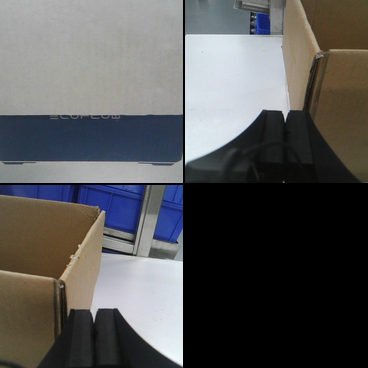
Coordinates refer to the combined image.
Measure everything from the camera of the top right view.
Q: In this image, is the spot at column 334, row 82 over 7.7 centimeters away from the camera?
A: Yes.
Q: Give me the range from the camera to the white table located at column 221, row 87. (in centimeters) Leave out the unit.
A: 50.7
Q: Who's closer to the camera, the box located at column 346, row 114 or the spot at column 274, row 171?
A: spot at column 274, row 171
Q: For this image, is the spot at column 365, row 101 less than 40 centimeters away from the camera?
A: Yes.
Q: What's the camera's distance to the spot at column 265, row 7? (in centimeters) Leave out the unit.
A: 79.0
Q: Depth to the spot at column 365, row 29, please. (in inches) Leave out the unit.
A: 16.6
